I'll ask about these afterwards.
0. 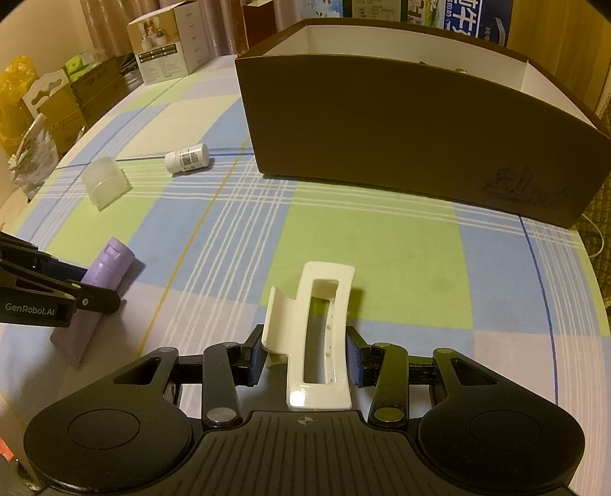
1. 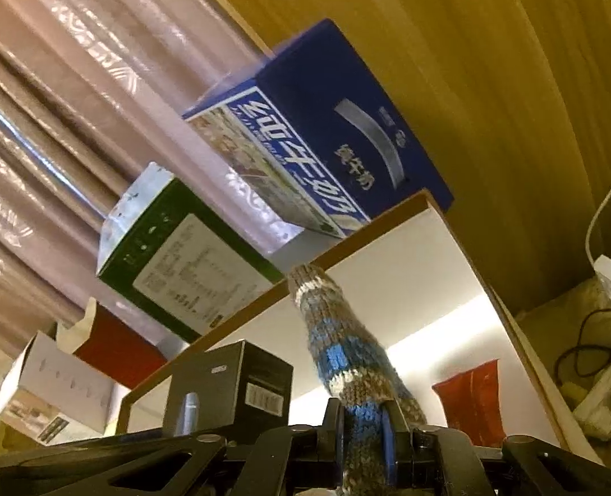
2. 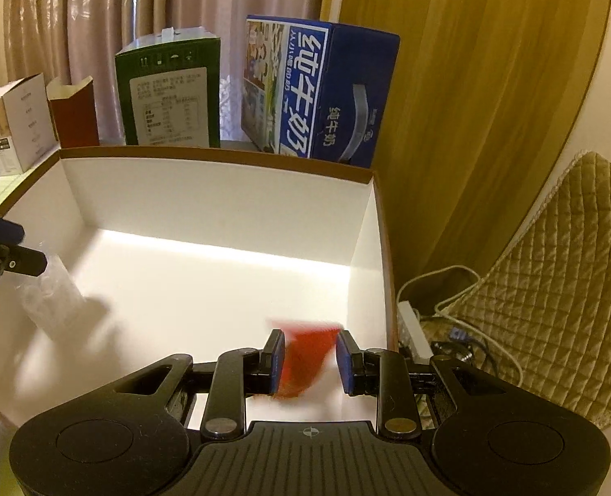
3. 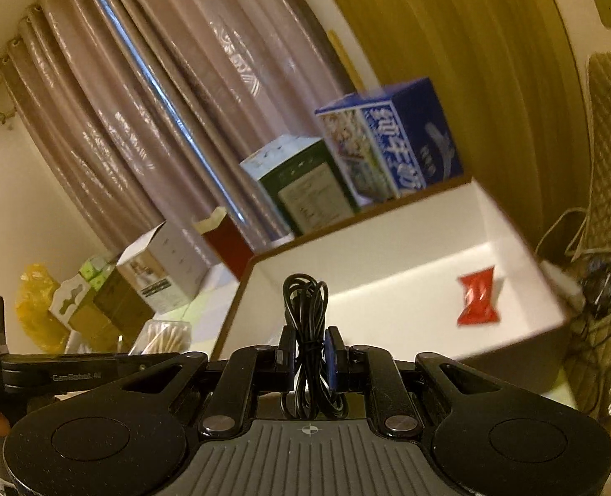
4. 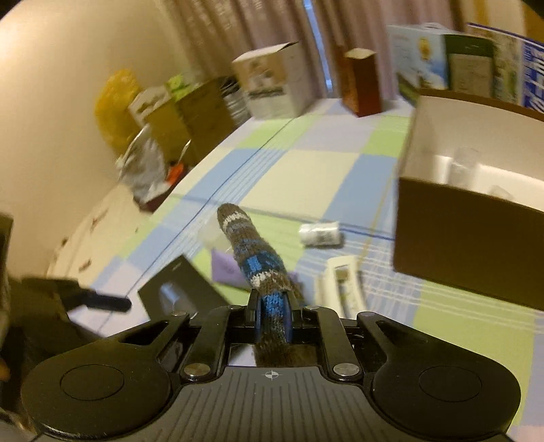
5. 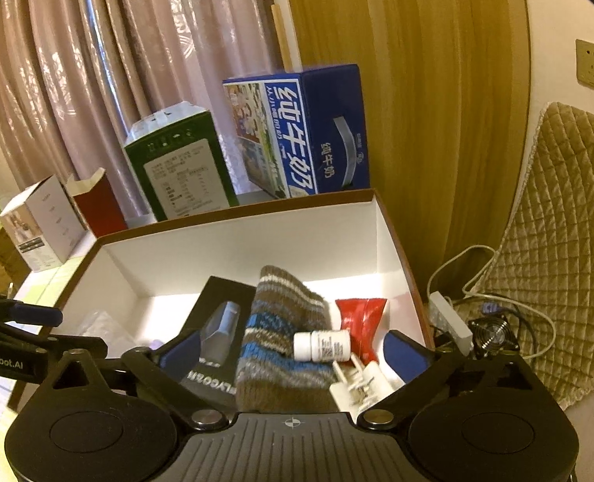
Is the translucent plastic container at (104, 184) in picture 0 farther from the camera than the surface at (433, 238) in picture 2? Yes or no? No
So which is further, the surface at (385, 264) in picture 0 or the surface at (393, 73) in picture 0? The surface at (385, 264) in picture 0
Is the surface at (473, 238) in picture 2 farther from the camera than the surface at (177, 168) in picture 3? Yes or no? No
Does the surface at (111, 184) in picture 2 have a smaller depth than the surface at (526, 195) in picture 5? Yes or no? Yes
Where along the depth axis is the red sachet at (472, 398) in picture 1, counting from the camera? About 23.5 cm
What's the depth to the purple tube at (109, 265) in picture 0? About 18.8 cm
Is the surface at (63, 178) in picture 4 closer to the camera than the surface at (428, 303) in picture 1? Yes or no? No
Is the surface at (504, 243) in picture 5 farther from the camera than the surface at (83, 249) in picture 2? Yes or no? Yes
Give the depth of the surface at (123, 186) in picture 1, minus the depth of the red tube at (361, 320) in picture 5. 108.2 cm
